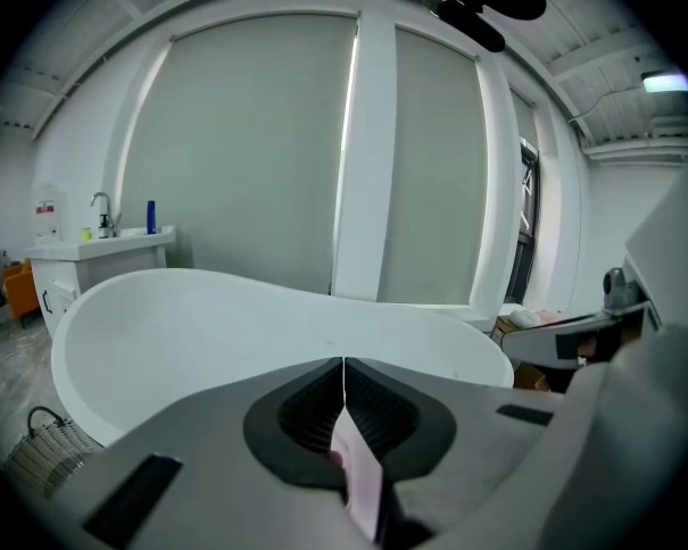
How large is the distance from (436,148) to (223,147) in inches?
46.99

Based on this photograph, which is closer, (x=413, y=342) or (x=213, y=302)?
(x=213, y=302)

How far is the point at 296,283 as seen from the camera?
2.966 feet

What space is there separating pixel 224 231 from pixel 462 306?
156.8 centimetres

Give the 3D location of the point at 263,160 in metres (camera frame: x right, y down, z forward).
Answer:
(-0.412, -0.584, 0.736)

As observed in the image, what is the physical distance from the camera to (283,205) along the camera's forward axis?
2.639 ft

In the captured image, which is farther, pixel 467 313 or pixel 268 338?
pixel 467 313

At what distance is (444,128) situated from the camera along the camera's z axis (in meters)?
0.773

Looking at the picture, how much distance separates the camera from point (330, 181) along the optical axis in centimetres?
80.1

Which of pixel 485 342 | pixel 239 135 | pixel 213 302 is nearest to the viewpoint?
pixel 485 342

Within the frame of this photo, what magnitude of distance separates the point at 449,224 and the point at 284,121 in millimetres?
1097

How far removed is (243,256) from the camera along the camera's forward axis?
83.9 centimetres

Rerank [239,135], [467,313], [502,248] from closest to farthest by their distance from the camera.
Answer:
[239,135]
[502,248]
[467,313]

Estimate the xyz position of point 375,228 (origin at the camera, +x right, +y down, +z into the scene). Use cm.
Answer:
(14.1, -20.5, 73.9)

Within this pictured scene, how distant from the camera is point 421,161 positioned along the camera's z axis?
818 mm

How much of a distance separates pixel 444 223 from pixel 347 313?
0.773 metres

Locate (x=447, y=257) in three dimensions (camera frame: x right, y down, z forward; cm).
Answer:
(64.6, -11.1, 97.5)

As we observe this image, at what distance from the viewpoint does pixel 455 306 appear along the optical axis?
106.3cm

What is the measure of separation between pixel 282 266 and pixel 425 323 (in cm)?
77.5

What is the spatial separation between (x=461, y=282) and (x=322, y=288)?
91.6 cm

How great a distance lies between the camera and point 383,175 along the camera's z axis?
2.266ft

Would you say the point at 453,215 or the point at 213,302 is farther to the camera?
the point at 453,215

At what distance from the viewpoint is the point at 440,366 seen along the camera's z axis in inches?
25.17
